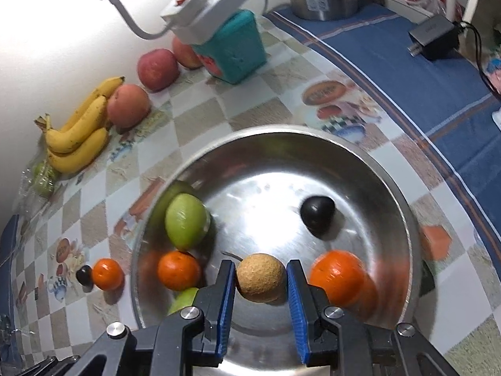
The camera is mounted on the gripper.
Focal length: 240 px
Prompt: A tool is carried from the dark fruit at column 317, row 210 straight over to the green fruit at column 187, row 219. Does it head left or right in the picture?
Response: Left

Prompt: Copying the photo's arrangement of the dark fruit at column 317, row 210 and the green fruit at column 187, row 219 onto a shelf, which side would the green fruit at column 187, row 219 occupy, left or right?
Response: Left

